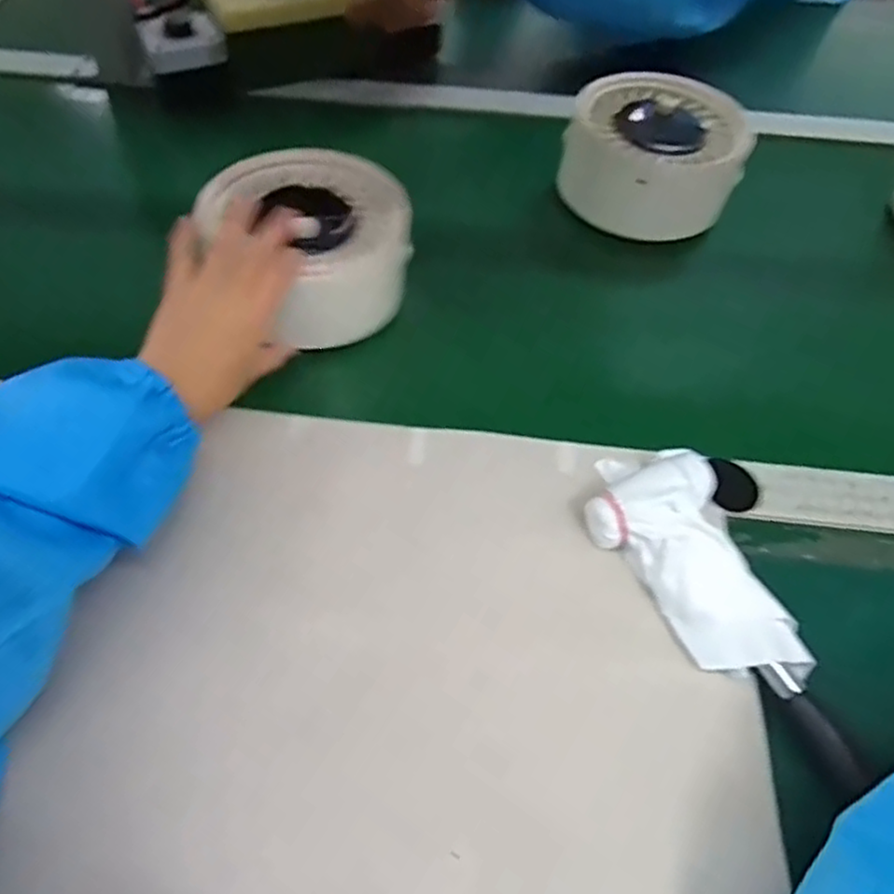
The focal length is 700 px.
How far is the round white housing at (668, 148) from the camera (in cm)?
59.8
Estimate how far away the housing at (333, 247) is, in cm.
50.4
